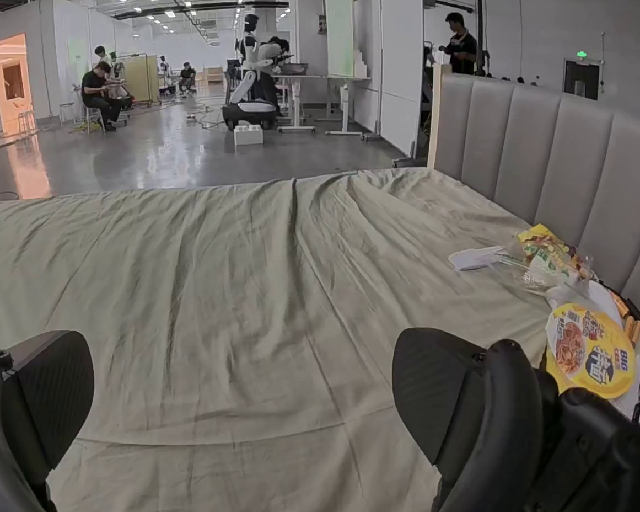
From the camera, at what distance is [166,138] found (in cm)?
347.7

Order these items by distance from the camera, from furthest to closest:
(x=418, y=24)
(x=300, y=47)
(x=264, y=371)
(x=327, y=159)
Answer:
1. (x=300, y=47)
2. (x=327, y=159)
3. (x=418, y=24)
4. (x=264, y=371)

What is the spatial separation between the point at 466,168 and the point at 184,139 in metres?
3.486

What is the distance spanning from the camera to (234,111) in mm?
3542

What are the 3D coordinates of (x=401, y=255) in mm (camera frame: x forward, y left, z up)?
(639, -168, -2)

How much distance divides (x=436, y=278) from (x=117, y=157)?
3.546m

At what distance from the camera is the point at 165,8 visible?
476.0cm

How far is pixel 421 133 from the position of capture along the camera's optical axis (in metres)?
2.573

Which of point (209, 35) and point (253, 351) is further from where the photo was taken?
point (209, 35)

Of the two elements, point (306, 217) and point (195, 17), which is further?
point (195, 17)

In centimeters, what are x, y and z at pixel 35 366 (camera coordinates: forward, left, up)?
(5.8, 7.3, -3.6)

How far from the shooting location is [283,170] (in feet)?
8.345

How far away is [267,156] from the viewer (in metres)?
2.878

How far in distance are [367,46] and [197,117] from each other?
2953 mm

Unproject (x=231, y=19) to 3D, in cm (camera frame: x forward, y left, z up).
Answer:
(535.6, 173.5, 522.4)

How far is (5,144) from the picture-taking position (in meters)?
3.293

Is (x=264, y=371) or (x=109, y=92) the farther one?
(x=109, y=92)

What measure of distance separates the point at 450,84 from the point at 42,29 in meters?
7.555

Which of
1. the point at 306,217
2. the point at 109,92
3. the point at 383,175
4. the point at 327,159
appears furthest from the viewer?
the point at 109,92

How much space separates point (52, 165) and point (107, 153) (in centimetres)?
72.5

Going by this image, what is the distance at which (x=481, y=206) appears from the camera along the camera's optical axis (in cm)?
83.2

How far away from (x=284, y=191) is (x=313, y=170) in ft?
5.862

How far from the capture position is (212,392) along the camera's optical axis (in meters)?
0.356
